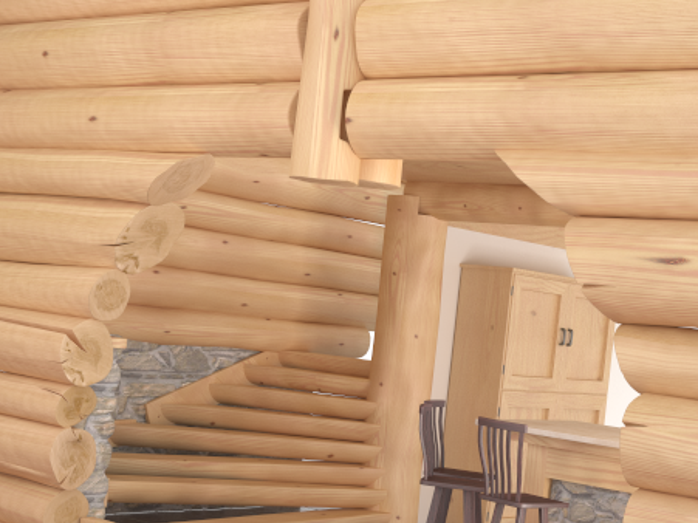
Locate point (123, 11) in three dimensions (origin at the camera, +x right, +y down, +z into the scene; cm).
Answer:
(-150, -167, 950)

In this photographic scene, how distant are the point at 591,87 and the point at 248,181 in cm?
567

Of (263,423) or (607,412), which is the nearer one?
(263,423)

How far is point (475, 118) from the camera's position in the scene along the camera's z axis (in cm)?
717

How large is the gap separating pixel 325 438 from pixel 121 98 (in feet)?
12.9

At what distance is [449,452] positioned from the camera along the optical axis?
12299mm

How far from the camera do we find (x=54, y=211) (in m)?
9.71

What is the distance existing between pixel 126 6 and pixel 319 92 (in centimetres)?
219

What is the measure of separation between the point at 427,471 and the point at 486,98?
9.13 feet

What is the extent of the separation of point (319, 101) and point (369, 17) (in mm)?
542

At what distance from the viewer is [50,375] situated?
373 inches

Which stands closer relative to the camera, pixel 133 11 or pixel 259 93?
pixel 259 93

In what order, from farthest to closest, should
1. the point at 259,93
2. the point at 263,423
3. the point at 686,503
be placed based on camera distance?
1. the point at 263,423
2. the point at 259,93
3. the point at 686,503

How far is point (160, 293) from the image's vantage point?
37.5 feet

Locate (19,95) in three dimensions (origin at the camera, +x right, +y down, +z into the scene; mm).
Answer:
(-2316, -1168, 10046)

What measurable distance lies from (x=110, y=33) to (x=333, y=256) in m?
4.17

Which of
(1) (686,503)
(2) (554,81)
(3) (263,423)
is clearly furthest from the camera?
(3) (263,423)

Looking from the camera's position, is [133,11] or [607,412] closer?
[133,11]

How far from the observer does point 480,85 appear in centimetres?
722

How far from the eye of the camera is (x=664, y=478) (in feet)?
20.4

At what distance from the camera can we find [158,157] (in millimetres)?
8981

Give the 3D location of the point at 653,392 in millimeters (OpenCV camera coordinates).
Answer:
(1461, 626, 6468)

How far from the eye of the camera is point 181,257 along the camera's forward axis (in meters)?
11.6
